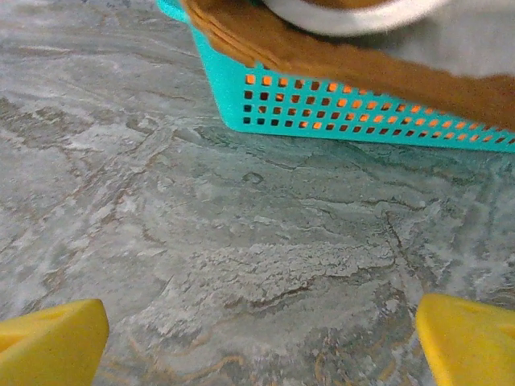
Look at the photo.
Q1. How far off is the teal perforated plastic basket at pixel (x=261, y=100) from whoever took this picture?
A1. 21.5 cm.

